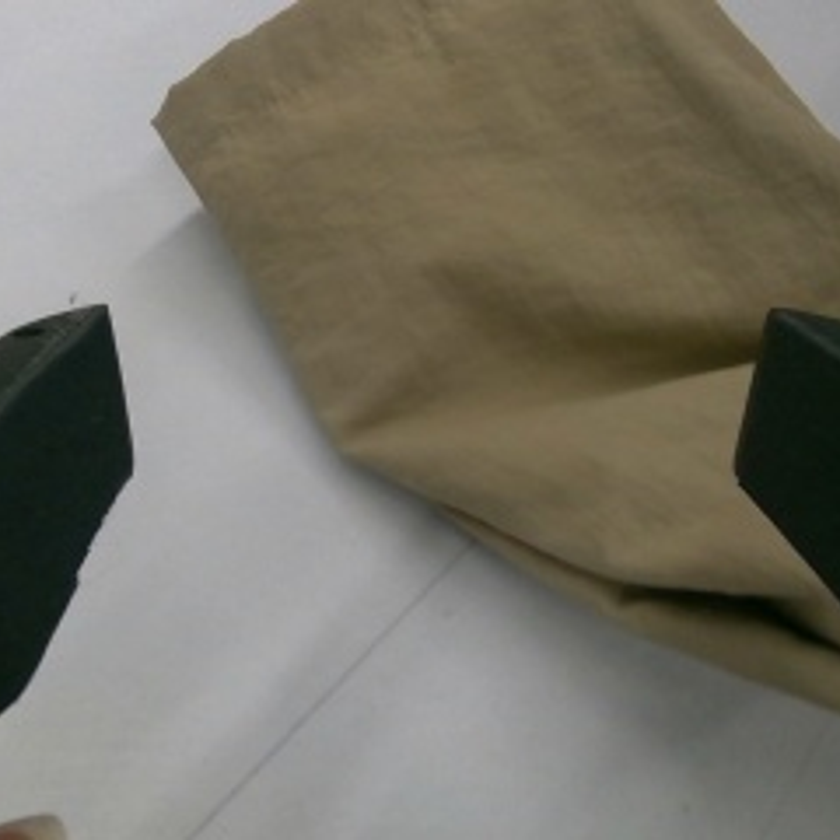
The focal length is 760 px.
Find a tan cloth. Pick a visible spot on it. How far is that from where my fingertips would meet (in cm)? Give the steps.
Where the fingertips would meet: pixel (418, 387), depth ≈ 10.8 cm
Tan cloth: pixel (526, 187), depth ≈ 18.7 cm
Forward = object depth − fingertip depth = 18.7 − 10.8 = 7.9 cm
Right of the fingertips ≈ 3.0 cm
Down from the fingertips ≈ -5.3 cm
Distance = √(forward² + right² + down²) = √(7.9² + 3.0² + (-5.3)²) = 10.0 cm
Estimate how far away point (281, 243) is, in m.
0.196
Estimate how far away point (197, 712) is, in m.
0.172
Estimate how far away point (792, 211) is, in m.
0.178
